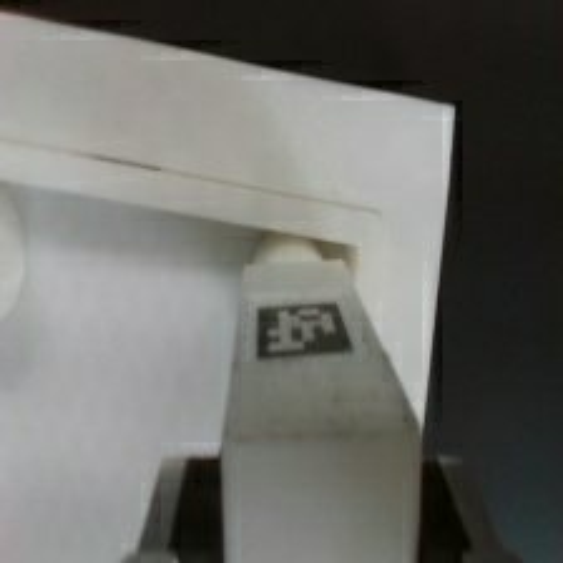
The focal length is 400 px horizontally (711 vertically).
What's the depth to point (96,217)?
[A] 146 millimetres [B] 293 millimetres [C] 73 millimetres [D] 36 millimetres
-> [A] 146 millimetres
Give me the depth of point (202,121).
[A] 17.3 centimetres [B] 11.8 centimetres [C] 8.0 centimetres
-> [B] 11.8 centimetres
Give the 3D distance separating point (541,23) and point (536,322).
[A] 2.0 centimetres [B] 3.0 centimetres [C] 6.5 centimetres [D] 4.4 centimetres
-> [C] 6.5 centimetres
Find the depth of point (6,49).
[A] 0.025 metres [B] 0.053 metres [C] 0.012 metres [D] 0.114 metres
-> [D] 0.114 metres
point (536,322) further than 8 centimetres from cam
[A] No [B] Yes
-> [B] Yes
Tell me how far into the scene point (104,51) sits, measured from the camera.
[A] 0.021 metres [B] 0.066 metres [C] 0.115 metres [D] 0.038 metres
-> [C] 0.115 metres
